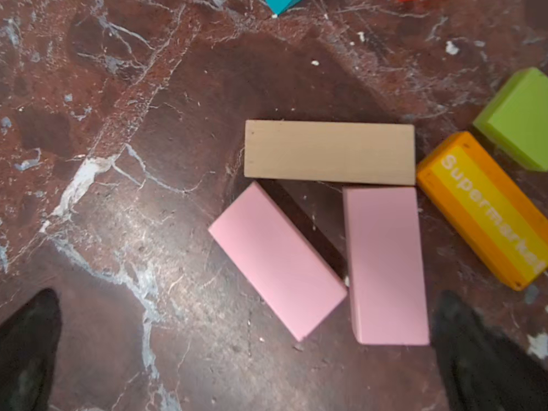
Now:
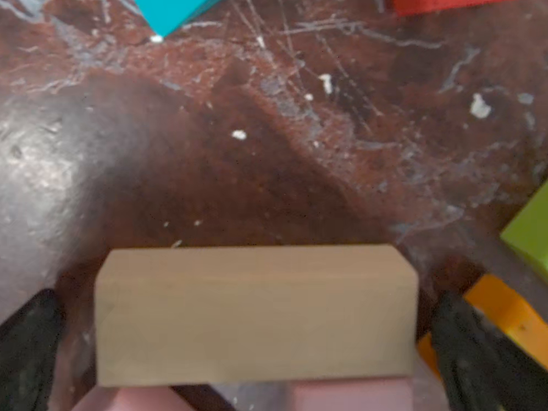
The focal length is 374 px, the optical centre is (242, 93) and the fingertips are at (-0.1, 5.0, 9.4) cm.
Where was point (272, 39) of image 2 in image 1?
[332, 15]
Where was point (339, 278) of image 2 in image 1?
[369, 125]
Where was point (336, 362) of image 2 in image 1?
[369, 172]
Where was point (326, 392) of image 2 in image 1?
[363, 189]
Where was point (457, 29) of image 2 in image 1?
[433, 7]
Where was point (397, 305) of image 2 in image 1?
[403, 144]
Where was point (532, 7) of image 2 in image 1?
out of view
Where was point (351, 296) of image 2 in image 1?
[376, 135]
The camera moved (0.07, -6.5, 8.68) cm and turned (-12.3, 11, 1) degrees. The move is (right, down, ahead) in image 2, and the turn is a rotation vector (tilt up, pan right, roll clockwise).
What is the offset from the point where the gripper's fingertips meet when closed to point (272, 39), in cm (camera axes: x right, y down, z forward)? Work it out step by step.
In image 1: (332, 15)
Lens distortion: small
With the camera's turn undone = (332, 15) rotated by (12.3, -11, -1) degrees = (260, -72)
Disparity in y = -72 - 39 = -111 px
Pixels from centre = -72 - 93 = -165 px
Depth = (focal length × move down - pixels from centre × move ahead) / disparity = (374 × (-6.5) - (-165) × 8.68) / (-111) = (-2431 - (-1432.2)) / (-111) = -998.8 / (-111) = 9.0 cm
Right of the camera = (x - centre x) × depth / focal length = (272 - 242) × 9.0 / 374 = 0.7 cm
Down from the camera = (y - centre y) × depth / focal length = (39 - 93) × 9.0 / 374 = -1.3 cm
From the fingertips = (right, down, depth) - fingertips = (0.7, -1.3, 9.0) - (-0.1, 5.0, 9.4) = (0.8, -6.3, -0.4) cm
Between the fingers? no
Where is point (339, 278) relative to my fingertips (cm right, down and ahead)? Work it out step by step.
In image 1: (369, 125)
Lens distortion: small
With the camera's turn undone = (369, 125) rotated by (12.3, -11, -1) degrees = (293, 43)
Disparity in y = 43 - 278 = -235 px
Pixels from centre = 43 - 93 = -50 px
Depth = (focal length × move down - pixels from centre × move ahead) / disparity = (374 × (-6.5) - (-50) × 8.68) / (-235) = (-2431 - (-434)) / (-235) = -1997 / (-235) = 8.5 cm
Right of the camera ≈ 2.2 cm
Down from the camera ≈ 3.9 cm
From the fingertips = (right, down, depth) - fingertips = (2.2, 3.9, 8.5) - (-0.1, 5.0, 9.4) = (2.3, -1.1, -0.9) cm
Between the fingers? maybe
